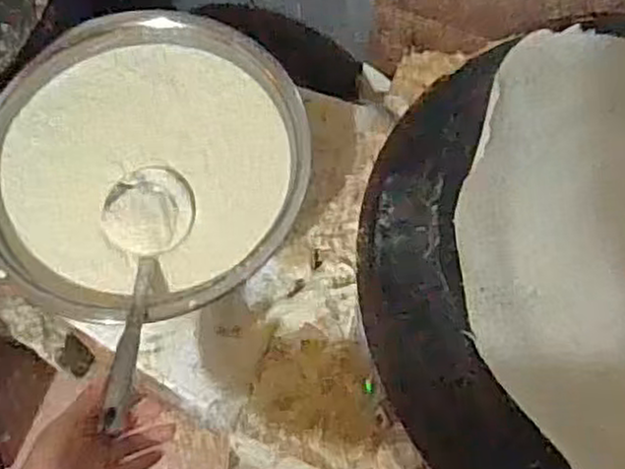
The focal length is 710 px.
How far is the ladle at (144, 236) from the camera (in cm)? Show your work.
Edges: (186, 179), (103, 426)
Physical span ~ 28.4 cm
Apparent span = sqrt((186 - 103)**2 + (426 - 179)**2) = 261 px
Distance = focal length * physical span / apparent span = 710 * 28.4 / 261 = 77.3 cm
